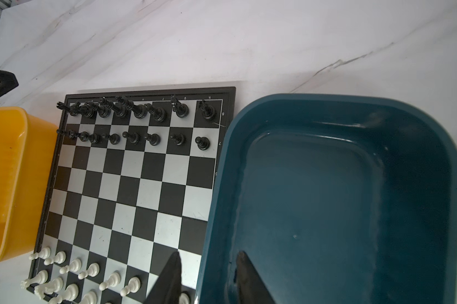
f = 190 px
<question>Compute the x-y correction (gripper frame, no approach) needed to point the gripper at the white pawn at (133, 287). Tell me briefly.</question>
<answer>Adjust 8.9 centimetres to the left and 15.3 centimetres down.</answer>
<question>how much do we shift the wrist sideways to center the fingers on the board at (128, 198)
Tell me briefly.</question>
<answer>Approximately 10.8 centimetres to the left.</answer>
<question>Is the white pawn at (133, 287) still farther away than 4 centimetres along the line the tool tip is pointing? Return a boolean.</question>
<answer>True</answer>
<question>Which way must you shift to be aligned with the blue tray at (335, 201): left or right? Tell me briefly.</question>
<answer>The blue tray? right.</answer>
